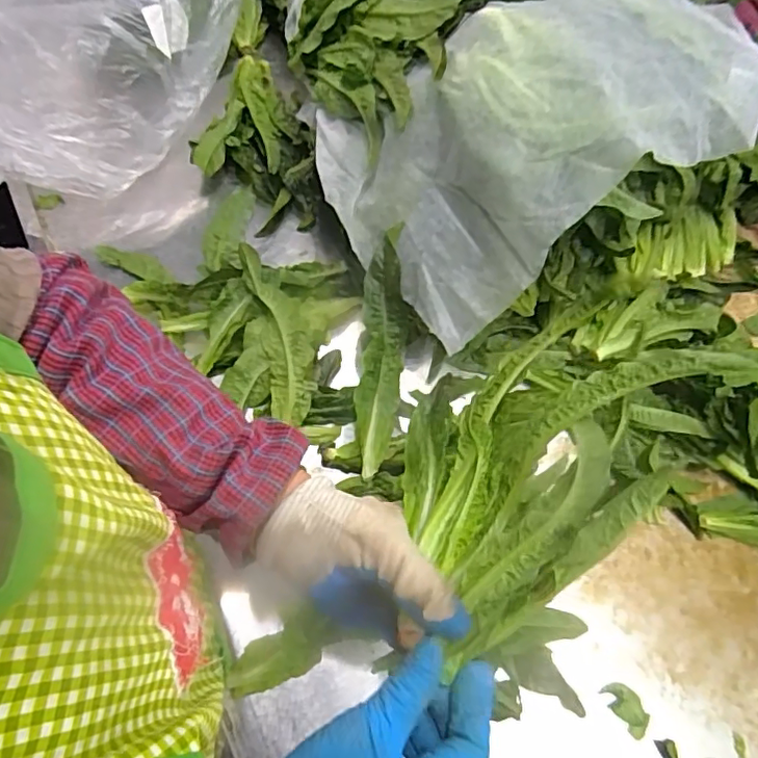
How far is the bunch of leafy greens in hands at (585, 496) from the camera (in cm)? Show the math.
Endpoints: (674, 309), (449, 670)
Actual size ≈ 25.2 cm
Size in the image = sqrt((674 - 449)^2 + (670 - 309)^2) = 425 px
Focal length ≈ 580 px
Depth = focal length * actual size / size in the image = 580 * 25.2 / 425 = 34.4 cm
